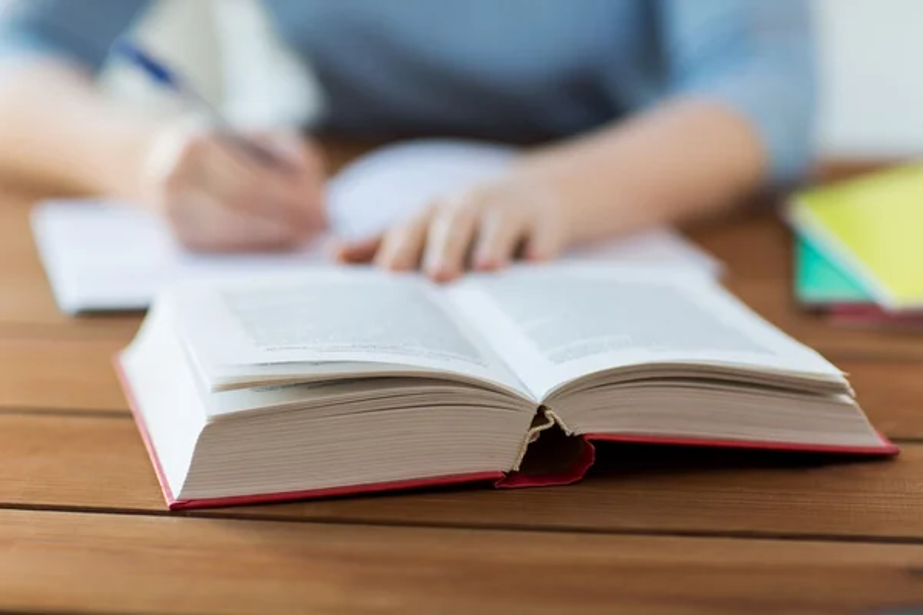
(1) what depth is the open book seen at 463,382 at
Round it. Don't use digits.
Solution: Seventy-eight centimetres
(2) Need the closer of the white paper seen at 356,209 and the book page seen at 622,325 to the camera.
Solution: The book page
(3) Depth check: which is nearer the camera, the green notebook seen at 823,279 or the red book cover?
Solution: The red book cover
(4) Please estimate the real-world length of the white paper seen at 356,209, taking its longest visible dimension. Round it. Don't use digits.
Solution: Thirty-seven centimetres
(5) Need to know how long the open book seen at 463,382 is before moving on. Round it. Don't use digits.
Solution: Thirty centimetres
